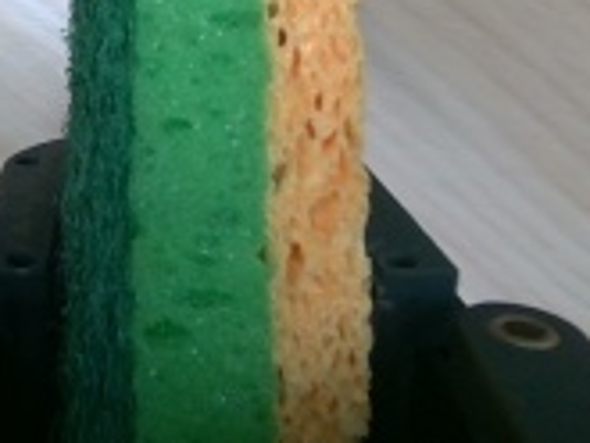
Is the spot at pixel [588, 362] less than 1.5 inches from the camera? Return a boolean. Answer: False
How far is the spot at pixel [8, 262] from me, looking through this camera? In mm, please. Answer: 76
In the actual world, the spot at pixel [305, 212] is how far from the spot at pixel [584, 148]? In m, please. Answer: 0.165
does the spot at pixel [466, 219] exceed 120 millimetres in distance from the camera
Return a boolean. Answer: True
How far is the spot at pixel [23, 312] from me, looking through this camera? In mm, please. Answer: 74
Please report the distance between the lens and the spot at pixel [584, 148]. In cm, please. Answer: 21.9
